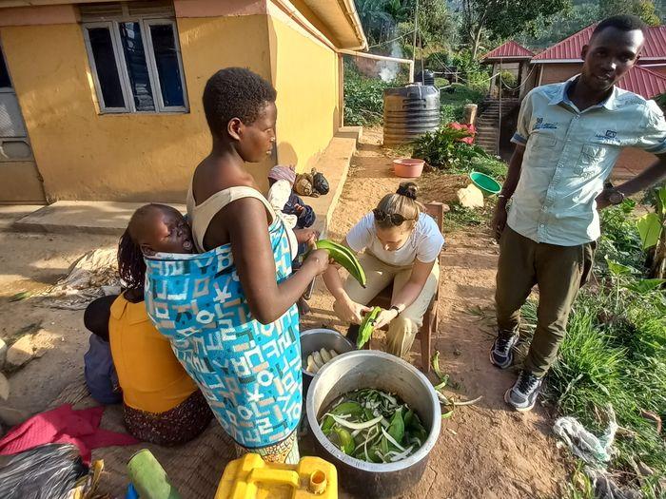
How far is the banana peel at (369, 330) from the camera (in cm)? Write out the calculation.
Edge pixels: (374, 306), (358, 349)
Real size ≈ 28.5 cm
Apparent size = sqrt((374 - 358)^2 + (349 - 306)^2) = 46 px
Focal length ≈ 380 px
Distance = focal length * real size / apparent size = 380 * 28.5 / 46 = 235.4 cm
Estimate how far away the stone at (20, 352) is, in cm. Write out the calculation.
Edge pixels: (5, 363), (34, 342)
Real size ≈ 27.1 cm
Apparent size = sqrt((34 - 5)^2 + (363 - 342)^2) = 36 px
Distance = focal length * real size / apparent size = 380 * 27.1 / 36 = 286.1 cm
